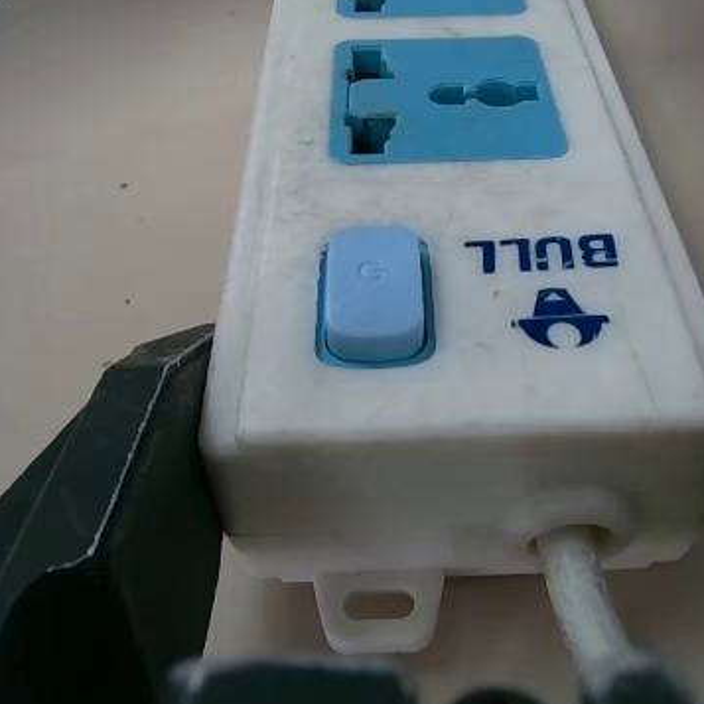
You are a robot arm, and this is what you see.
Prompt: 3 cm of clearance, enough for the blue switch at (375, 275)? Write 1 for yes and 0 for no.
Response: 1

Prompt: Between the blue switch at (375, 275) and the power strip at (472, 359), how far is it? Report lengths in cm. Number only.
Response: 1.4

